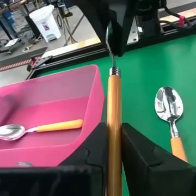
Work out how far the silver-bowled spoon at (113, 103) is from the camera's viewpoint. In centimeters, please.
I'd estimate 10.4 cm.
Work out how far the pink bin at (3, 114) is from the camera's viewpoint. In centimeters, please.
I'd estimate 40.2 cm.
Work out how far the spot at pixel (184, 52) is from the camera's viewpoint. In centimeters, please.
I'd estimate 38.0 cm.
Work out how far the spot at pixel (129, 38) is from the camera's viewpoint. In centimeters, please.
I'd estimate 47.9 cm.
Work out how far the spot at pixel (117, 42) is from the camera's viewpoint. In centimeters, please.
I'd estimate 16.8 cm.
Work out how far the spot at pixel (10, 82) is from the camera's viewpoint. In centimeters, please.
I'd estimate 273.8 cm.
